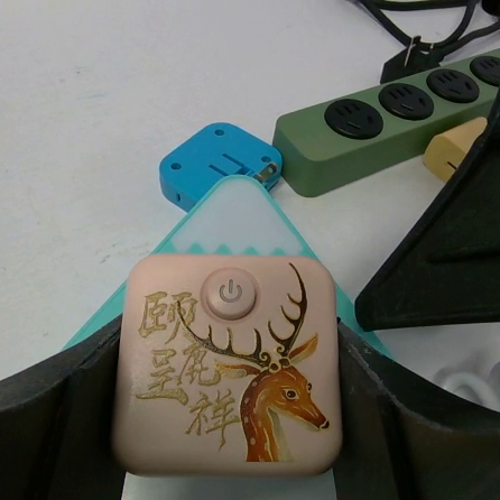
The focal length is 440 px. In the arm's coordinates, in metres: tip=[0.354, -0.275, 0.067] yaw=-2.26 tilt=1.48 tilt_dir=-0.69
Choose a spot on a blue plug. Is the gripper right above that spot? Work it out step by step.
Blue plug: at (212, 161)
Spot straight below the gripper: (235, 324)
Offset right in the image ≈ -0.015 m
Offset up in the image ≈ 0.128 m
Image right, in the arm's axes = (cos(yaw), sin(yaw)) = (cos(-2.26), sin(-2.26)) = (-0.636, -0.772)
Image up, in the arm's axes = (-sin(yaw), cos(yaw)) = (0.772, -0.636)
Move = offset right × image right + offset up × image up = -0.015 × (-0.636, -0.772) + 0.128 × (0.772, -0.636) = (0.108, -0.070) m
Target = tip + move = (0.354, -0.275) + (0.108, -0.070) = (0.462, -0.345) m
Distance to move = √(0.108² + (-0.070)²) = 0.129 m
Lined up (within 0.02 m)? 0.129 ≥ 0.02, so no
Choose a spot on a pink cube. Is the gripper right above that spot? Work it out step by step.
Pink cube: at (230, 364)
Spot straight below the gripper: (235, 324)
Offset right in the image ≈ -0.001 m
Offset up in the image ≈ -0.028 m
Image right, in the arm's axes = (cos(yaw), sin(yaw)) = (cos(-2.26), sin(-2.26)) = (-0.636, -0.772)
Image up, in the arm's axes = (-sin(yaw), cos(yaw)) = (0.772, -0.636)
Move = offset right × image right + offset up × image up = -0.001 × (-0.636, -0.772) + (-0.028) × (0.772, -0.636) = (-0.021, 0.019) m
Target = tip + move = (0.354, -0.275) + (-0.021, 0.019) = (0.333, -0.256) m
Distance to move = √((-0.021)² + 0.019²) = 0.028 m
Lined up (within 0.02 m)? 0.028 ≥ 0.02, so no
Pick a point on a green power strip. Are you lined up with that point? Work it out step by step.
Green power strip: at (389, 123)
Spot straight below the gripper: (235, 324)
Offset right in the image ≈ 0.093 m
Offset up in the image ≈ 0.162 m
Image right, in the arm's axes = (cos(yaw), sin(yaw)) = (cos(-2.26), sin(-2.26)) = (-0.636, -0.772)
Image up, in the arm's axes = (-sin(yaw), cos(yaw)) = (0.772, -0.636)
Move = offset right × image right + offset up × image up = 0.093 × (-0.636, -0.772) + 0.162 × (0.772, -0.636) = (0.066, -0.175) m
Target = tip + move = (0.354, -0.275) + (0.066, -0.175) = (0.420, -0.450) m
Distance to move = √(0.066² + (-0.175)²) = 0.187 m
Lined up (within 0.02 m)? 0.187 ≥ 0.02, so no
